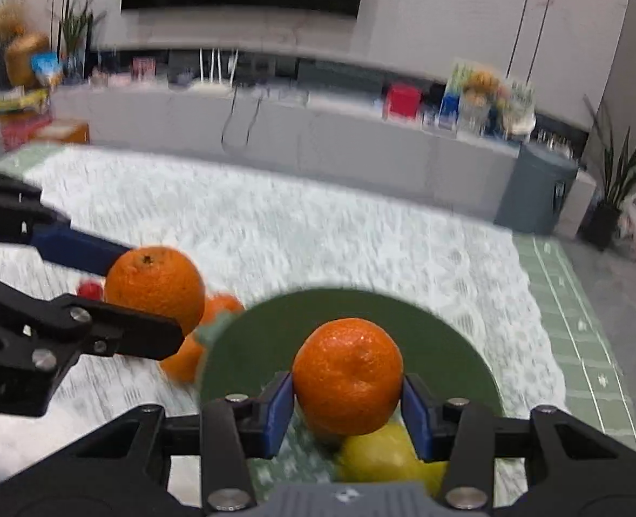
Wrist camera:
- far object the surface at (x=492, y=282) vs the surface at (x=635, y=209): The surface at (x=635, y=209).
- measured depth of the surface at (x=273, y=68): 1.79 meters.
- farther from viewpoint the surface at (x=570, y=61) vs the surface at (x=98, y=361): The surface at (x=570, y=61).
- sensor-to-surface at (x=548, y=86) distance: 1.53 meters.
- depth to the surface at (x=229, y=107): 1.66 meters.
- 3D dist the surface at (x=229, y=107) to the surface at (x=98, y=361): 1.54 meters.
